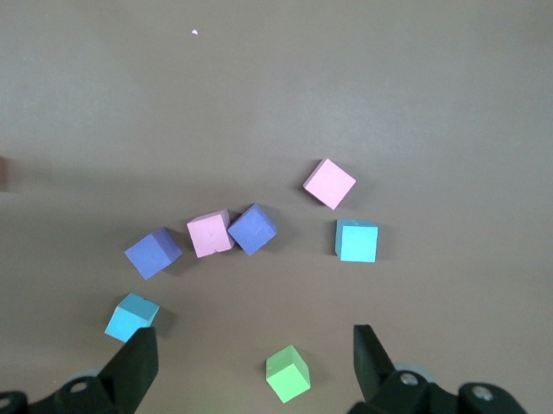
Shove the purple block at [156, 250] toward the light blue block at [356, 235]: does it go left or right in this picture? Return JSON. Answer: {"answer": "right"}
In a horizontally flipped copy of this photo, is the purple block at [156, 250] to the right or left of the pink block at [329, 183]? Return JSON. Answer: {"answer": "right"}
